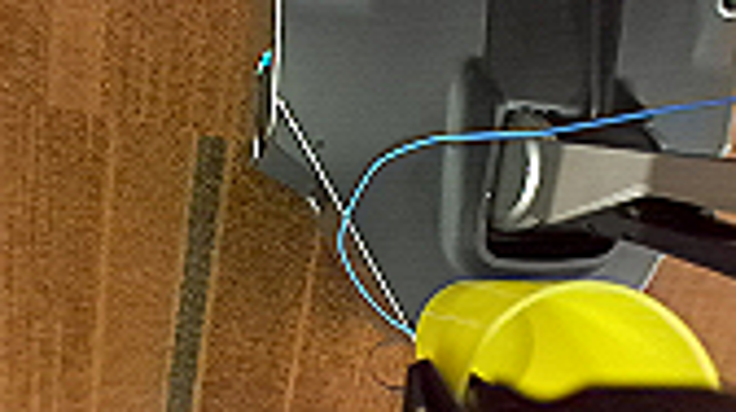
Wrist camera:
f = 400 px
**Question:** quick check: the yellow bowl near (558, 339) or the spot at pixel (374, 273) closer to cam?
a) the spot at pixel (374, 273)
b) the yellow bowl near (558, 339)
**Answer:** b

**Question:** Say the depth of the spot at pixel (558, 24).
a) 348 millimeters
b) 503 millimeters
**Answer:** b

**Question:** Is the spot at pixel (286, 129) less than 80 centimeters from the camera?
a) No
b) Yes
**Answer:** b

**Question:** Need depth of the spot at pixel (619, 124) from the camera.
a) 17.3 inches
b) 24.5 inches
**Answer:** a

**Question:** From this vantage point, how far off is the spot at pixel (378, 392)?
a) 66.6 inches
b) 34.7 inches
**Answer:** b

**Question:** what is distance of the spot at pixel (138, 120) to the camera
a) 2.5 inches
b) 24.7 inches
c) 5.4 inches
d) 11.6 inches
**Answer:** b

